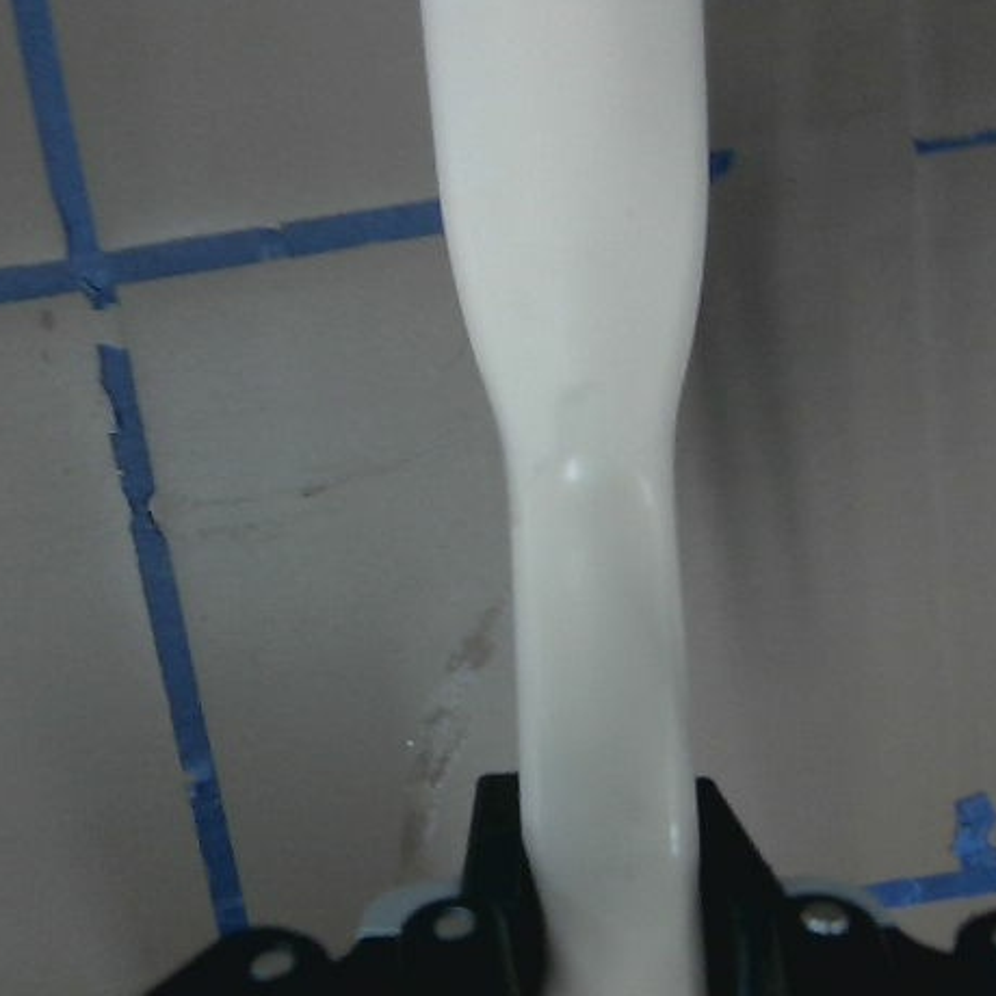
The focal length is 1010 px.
Before grasping, in my camera's picture, do I need to go up or down to point straight at the brush handle?
up

Tell me how far into the scene the brush handle sits, measured from the camera. Use cm.
13.0

